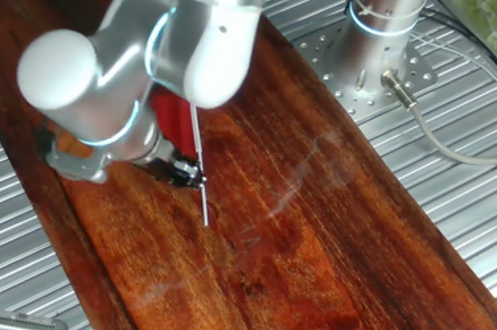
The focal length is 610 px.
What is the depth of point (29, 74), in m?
0.637
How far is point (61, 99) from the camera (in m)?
0.661
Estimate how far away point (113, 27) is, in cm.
67.9
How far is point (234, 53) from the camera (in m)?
0.663
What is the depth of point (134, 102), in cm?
77.0
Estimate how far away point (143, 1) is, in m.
0.690
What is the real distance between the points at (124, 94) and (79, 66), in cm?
10.1
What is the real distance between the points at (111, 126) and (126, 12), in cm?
14.0
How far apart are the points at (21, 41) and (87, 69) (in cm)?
7.5
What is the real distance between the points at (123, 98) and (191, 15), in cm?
14.9
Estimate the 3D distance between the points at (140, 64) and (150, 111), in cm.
13.7
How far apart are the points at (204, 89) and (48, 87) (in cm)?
16.4
